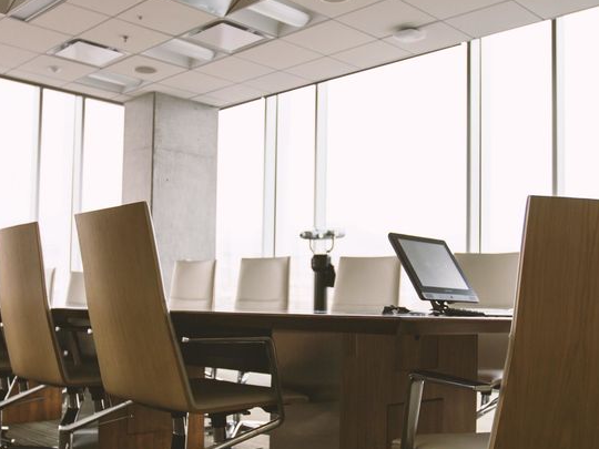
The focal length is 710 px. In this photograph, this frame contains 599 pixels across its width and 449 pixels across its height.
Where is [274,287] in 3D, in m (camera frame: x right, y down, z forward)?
(-0.17, 0.44, 4.81)

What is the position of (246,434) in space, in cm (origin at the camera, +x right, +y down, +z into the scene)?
(-17, 67, 218)

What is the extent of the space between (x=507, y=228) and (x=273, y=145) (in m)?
3.48

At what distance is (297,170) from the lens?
8.78m

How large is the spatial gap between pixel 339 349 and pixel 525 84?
17.2 feet

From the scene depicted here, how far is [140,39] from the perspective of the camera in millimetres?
7268

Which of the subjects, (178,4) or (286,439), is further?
(178,4)

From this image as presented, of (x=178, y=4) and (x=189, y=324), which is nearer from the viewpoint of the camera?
(x=189, y=324)

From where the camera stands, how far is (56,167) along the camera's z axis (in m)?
9.09

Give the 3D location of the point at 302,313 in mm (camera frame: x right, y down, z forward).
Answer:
(9, 291, 2262)

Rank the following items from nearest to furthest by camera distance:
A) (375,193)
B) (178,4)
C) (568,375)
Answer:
(568,375) < (178,4) < (375,193)

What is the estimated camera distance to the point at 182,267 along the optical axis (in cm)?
541

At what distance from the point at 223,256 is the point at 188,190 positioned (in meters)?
0.99

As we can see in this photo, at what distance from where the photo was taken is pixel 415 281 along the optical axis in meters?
2.71

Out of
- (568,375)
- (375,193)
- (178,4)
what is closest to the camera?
(568,375)

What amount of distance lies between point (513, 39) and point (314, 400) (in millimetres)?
5541

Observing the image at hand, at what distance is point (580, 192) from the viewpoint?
20.6 ft

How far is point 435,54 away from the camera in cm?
756

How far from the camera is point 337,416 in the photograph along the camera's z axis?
2.27 metres

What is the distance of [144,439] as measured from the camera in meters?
3.63

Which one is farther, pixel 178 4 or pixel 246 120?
pixel 246 120

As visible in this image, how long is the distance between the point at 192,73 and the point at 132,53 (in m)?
0.78

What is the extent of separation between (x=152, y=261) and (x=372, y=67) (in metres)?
6.44
